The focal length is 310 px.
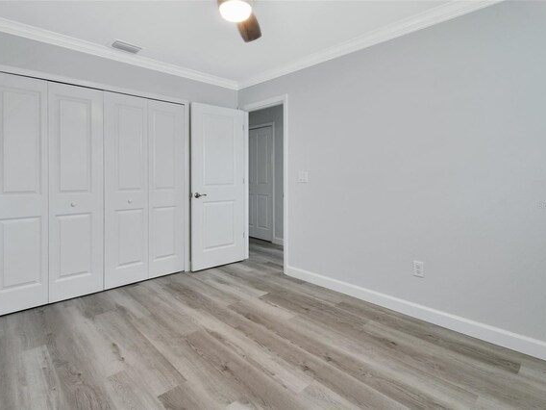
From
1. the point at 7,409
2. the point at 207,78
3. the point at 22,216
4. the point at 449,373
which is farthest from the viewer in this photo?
the point at 207,78

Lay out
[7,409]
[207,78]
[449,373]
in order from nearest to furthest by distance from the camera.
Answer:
1. [7,409]
2. [449,373]
3. [207,78]

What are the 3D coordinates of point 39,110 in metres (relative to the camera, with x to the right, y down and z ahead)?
(-2.04, -0.83, 2.67)

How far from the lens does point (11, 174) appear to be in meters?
2.55

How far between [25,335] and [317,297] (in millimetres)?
2390

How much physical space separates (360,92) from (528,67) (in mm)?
1219

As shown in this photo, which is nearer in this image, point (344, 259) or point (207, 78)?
point (344, 259)

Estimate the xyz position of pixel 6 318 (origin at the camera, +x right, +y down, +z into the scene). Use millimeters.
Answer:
(-2201, 931, 2509)

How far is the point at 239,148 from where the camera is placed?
4.16m

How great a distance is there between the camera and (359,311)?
2745mm

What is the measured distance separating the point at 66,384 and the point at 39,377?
0.20 metres

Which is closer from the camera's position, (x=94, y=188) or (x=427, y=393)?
(x=427, y=393)

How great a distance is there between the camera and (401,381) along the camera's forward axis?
5.91 ft

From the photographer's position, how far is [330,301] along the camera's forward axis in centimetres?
295

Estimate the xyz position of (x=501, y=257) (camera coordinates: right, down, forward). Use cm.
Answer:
(159, 37, 222)

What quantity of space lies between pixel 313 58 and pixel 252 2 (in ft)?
3.97

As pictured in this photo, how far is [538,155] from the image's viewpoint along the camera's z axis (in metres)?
2.06

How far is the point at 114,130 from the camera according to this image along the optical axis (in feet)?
10.2

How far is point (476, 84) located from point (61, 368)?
3341 mm

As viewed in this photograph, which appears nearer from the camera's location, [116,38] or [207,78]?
[116,38]

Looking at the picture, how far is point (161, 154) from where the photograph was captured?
3.49 meters

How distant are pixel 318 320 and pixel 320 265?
90 centimetres

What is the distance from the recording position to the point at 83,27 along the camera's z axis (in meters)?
2.62
